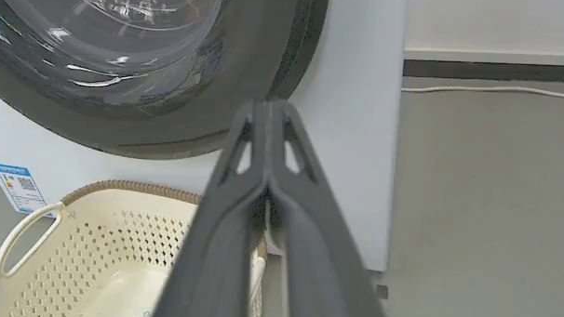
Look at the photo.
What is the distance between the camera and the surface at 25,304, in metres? 0.568
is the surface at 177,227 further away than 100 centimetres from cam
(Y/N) N.
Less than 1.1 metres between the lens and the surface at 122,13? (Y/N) Y.
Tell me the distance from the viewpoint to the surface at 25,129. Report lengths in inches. 24.5
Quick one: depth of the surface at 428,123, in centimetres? 92.0
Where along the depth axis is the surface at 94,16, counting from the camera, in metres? 0.521
